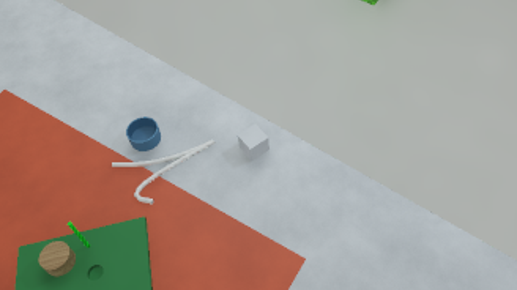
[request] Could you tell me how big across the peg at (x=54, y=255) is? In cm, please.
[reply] about 3.2 cm
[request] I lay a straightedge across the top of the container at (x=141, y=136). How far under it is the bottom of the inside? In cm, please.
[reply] about 1.7 cm
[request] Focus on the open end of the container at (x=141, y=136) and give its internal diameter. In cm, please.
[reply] about 3.8 cm
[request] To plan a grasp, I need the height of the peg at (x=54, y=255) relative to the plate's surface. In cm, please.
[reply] about 2.0 cm
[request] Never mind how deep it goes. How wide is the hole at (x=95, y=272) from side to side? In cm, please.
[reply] about 1.7 cm
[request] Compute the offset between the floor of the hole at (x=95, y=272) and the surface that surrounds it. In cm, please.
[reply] about 0.6 cm
